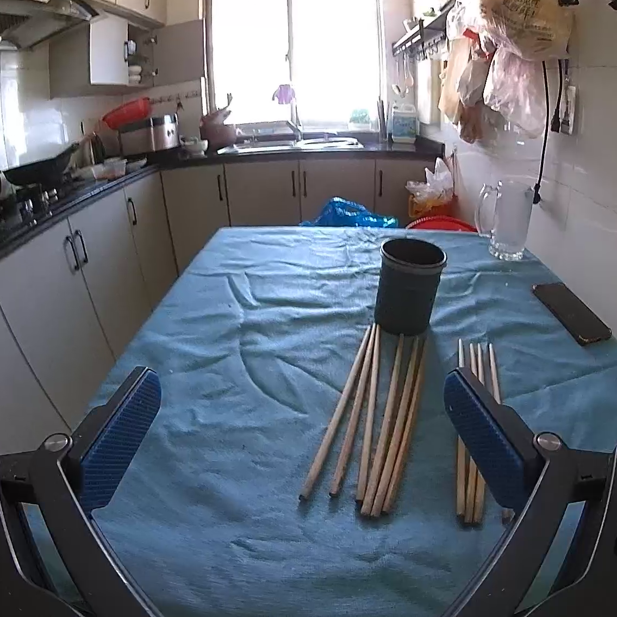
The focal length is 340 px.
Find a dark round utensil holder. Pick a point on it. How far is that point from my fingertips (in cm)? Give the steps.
Where the fingertips would meet: at (303, 360), depth ~ 13.1 cm
Dark round utensil holder: at (413, 309), depth ~ 38.6 cm
Forward = object depth - fingertip depth = 38.6 - 13.1 = 25.5 cm
Right of the fingertips ~ 13.2 cm
Down from the fingertips ~ 0.9 cm
Total distance = sqrt(forward**2 + right**2 + down**2) = sqrt(25.5**2 + 13.2**2 + 0.9**2) = 28.7 cm
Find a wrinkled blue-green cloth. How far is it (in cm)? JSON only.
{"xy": [253, 341], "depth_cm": 40.1}
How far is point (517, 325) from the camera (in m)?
0.404
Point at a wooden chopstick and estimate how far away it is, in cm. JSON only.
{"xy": [313, 473], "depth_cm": 23.5}
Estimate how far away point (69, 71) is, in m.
1.139
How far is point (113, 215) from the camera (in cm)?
120.2
